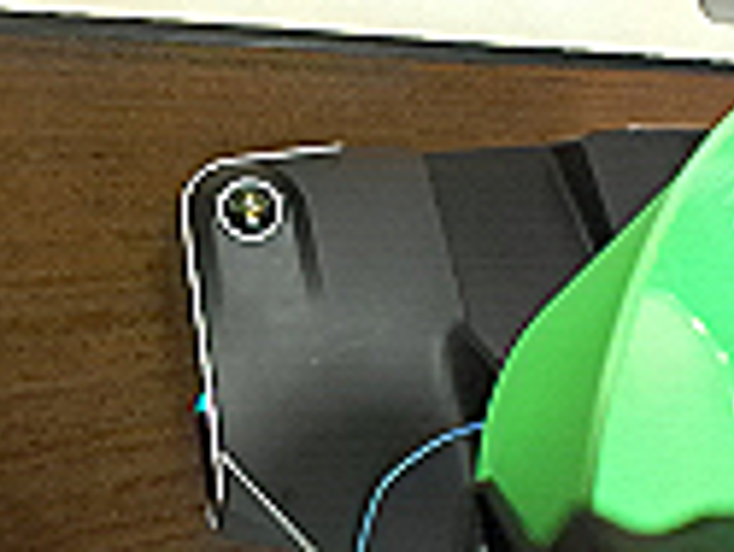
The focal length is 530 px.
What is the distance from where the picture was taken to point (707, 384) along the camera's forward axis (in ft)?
0.58

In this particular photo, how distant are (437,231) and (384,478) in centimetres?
22.5

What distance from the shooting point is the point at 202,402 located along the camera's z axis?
0.43 metres

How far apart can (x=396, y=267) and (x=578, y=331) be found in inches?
13.60

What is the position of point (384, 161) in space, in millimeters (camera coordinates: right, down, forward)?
(18, -111, 516)

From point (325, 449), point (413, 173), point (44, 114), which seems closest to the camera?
point (325, 449)

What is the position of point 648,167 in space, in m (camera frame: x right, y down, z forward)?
(0.323, -0.125, 0.586)

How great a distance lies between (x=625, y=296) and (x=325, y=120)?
25.81 inches

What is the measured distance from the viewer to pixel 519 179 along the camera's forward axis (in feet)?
1.95

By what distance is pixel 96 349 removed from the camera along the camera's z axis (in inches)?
22.15

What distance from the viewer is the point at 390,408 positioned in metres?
0.44

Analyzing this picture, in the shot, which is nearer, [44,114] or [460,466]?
[460,466]

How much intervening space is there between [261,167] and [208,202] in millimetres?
56

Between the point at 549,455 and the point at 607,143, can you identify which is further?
the point at 607,143

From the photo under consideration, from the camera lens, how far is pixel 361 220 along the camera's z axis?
49.4 centimetres

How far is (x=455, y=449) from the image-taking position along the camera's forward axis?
439 millimetres

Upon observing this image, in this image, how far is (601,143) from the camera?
582 mm

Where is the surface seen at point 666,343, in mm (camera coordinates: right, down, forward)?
(103, 23, 176)

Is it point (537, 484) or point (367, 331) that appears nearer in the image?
point (537, 484)

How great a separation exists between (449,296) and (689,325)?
0.30m

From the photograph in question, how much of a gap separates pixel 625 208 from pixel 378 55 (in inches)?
18.84

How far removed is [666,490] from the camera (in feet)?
0.55

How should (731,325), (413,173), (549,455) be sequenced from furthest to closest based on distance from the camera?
(413,173), (731,325), (549,455)
